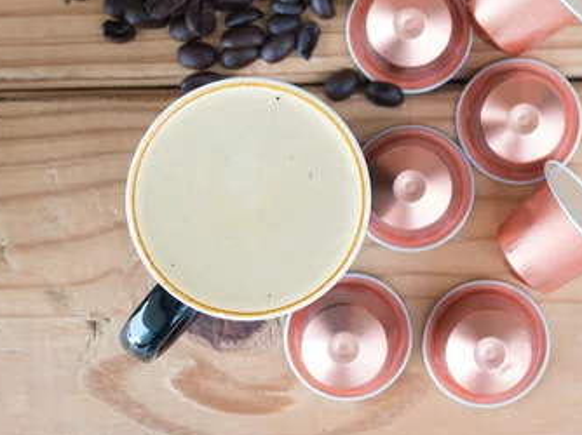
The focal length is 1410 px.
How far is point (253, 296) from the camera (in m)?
0.380
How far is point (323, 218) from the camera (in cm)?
38.1
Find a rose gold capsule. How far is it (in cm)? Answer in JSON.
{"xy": [560, 232], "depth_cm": 39.4}
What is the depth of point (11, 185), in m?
0.425
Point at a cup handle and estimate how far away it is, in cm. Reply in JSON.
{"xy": [155, 324], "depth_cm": 37.0}
